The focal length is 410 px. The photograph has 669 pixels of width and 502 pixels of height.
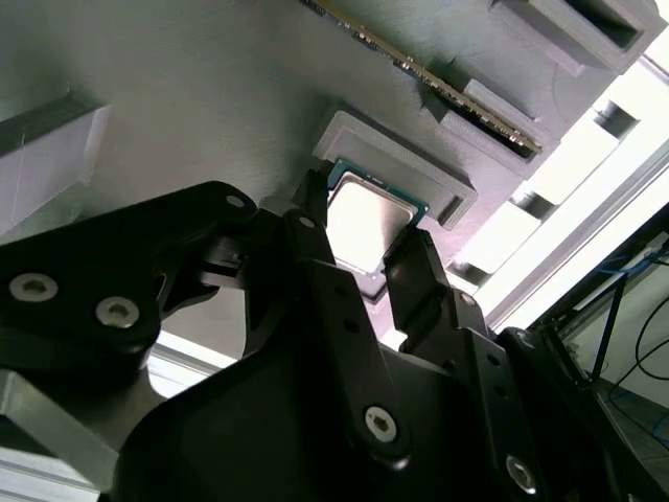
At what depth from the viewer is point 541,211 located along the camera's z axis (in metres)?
0.170

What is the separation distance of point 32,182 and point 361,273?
11.1 centimetres

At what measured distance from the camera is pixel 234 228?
106 millimetres

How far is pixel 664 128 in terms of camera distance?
150mm

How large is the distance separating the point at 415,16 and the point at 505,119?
1.66 inches

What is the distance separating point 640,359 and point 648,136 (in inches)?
54.91

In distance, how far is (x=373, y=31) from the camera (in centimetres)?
12.8

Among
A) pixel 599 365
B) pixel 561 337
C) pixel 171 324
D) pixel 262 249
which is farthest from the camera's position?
pixel 561 337

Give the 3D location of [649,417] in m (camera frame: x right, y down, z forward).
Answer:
(1.194, 0.639, 1.546)

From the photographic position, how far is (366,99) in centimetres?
13.9

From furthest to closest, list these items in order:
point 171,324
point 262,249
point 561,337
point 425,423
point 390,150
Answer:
point 561,337 > point 171,324 > point 390,150 > point 262,249 > point 425,423

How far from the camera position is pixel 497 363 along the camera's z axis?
3.69 inches

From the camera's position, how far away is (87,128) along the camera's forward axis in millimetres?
138

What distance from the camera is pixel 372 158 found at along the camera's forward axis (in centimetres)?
14.0

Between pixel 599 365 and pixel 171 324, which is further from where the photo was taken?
pixel 599 365

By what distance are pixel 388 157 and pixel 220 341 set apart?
0.404 ft

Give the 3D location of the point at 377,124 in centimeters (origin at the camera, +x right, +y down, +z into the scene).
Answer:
(1.5, -4.2, 14.1)

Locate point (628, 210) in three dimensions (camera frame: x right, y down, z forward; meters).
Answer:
(0.121, -0.016, 0.168)

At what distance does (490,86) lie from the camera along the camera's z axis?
0.136 m

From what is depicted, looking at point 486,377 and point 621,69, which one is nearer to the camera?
point 486,377

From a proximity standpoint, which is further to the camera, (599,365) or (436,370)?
(599,365)

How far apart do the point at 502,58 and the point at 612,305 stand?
1119mm

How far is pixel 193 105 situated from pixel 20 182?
0.186 ft
